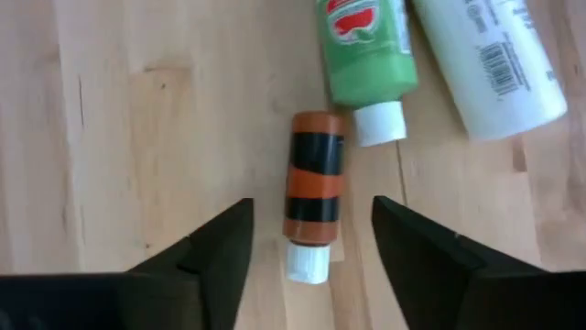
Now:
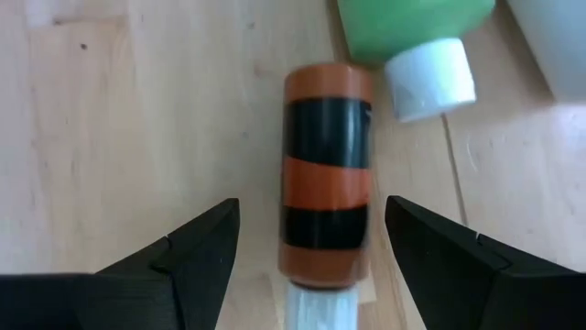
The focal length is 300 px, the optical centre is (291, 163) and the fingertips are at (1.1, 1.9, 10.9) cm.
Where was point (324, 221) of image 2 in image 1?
[311, 205]
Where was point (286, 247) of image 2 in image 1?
[287, 219]
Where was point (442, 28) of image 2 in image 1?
[388, 95]
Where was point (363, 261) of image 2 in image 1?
[334, 230]
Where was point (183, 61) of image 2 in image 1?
[227, 99]
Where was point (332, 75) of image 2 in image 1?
[320, 121]
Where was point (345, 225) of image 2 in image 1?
[324, 207]
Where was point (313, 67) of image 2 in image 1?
[308, 114]
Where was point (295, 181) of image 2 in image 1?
[295, 181]
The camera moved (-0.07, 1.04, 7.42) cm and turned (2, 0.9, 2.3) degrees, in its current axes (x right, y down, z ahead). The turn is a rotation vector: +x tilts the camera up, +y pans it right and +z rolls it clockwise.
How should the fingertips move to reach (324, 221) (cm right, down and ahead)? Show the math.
Match in image 1: (311, 205)
Lens distortion: small
With the camera's turn undone = (311, 205) rotated by (-2, -0.9, -2.3) degrees = (308, 215)
Disparity in x = 308 - 324 = -16 px
Pixels from centre = 308 - 291 = 17 px
Depth = (focal length * move right - pixels from centre * move ahead) / disparity = (300 * (-0.07) - 17 * 7.42) / (-16) = (-21 - 126.14) / (-16) = -147.14 / (-16) = 9.2 cm
Right of the camera = (x - centre x) * depth / focal length = (324 - 291) * 9.2 / 300 = 1.0 cm
Down from the camera = (y - centre y) * depth / focal length = (221 - 163) * 9.2 / 300 = 1.8 cm
Offset = (right, down, depth) - fingertips = (1.0, 1.8, 9.2) - (1.1, 1.9, 10.9) = (-0.1, -0.1, -1.7) cm
Is that point where the fingertips would close? yes
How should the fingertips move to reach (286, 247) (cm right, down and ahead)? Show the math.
Match in image 1: (287, 219)
Lens distortion: small
With the camera's turn undone = (287, 219) rotated by (-2, -0.9, -2.3) degrees = (285, 230)
Disparity in y = 230 - 247 = -17 px
Pixels from centre = 230 - 163 = 67 px
Depth = (focal length * move down - pixels from centre * move ahead) / disparity = (300 * 1.04 - 67 * 7.42) / (-17) = (312 - 497.14) / (-17) = -185.14 / (-17) = 10.9 cm
Right of the camera = (x - centre x) * depth / focal length = (286 - 291) * 10.9 / 300 = -0.2 cm
Down from the camera = (y - centre y) * depth / focal length = (247 - 163) * 10.9 / 300 = 3.1 cm
Offset = (right, down, depth) - fingertips = (-0.2, 3.1, 10.9) - (1.1, 1.9, 10.9) = (-1.3, 1.2, 0.0) cm
Is that point where the fingertips would close? maybe
